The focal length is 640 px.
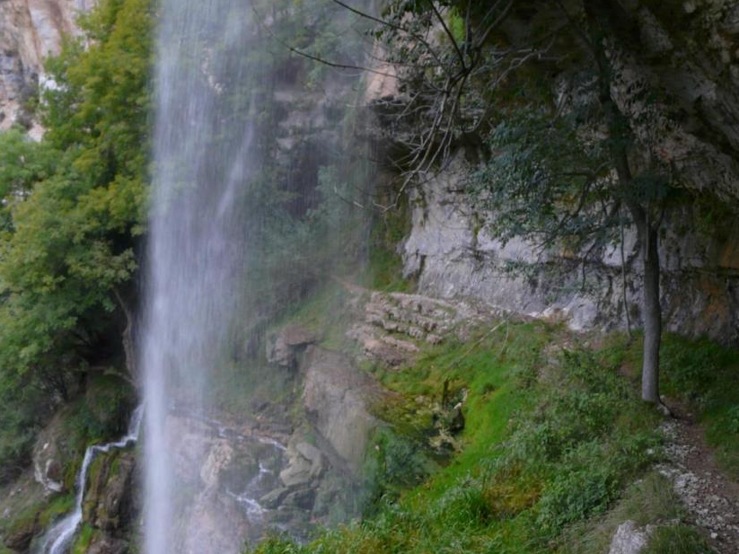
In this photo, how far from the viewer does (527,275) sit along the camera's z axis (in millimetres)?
7375

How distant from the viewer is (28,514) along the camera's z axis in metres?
15.2

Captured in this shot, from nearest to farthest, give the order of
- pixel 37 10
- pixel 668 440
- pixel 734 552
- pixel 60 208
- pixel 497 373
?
1. pixel 734 552
2. pixel 668 440
3. pixel 497 373
4. pixel 60 208
5. pixel 37 10

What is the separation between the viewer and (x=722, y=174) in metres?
5.88

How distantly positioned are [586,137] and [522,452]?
3.45 meters

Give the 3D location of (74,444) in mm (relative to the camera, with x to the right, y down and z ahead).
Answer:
(-6914, 3928, 15391)

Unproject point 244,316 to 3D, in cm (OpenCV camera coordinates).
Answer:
(-286, 90, 1488)

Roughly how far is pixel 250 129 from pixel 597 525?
39.8 feet

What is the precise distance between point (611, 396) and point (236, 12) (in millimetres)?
11961

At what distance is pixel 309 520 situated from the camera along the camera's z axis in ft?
32.8

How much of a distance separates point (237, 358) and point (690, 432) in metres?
10.4

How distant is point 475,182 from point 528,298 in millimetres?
4155

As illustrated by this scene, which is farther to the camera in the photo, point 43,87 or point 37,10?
point 37,10

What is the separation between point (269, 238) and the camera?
1481 centimetres

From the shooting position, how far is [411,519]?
21.0 ft

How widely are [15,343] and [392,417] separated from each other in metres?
10.00

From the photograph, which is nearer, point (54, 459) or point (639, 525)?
point (639, 525)

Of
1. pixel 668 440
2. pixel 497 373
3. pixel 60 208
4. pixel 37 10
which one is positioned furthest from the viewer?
pixel 37 10

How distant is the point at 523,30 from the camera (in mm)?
6712

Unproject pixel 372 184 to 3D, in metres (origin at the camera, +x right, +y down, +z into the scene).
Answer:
(0.07, -2.12, 14.65)

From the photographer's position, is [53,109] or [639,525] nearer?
[639,525]

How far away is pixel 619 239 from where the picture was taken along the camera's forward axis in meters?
6.53

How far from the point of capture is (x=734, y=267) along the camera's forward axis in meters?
6.86
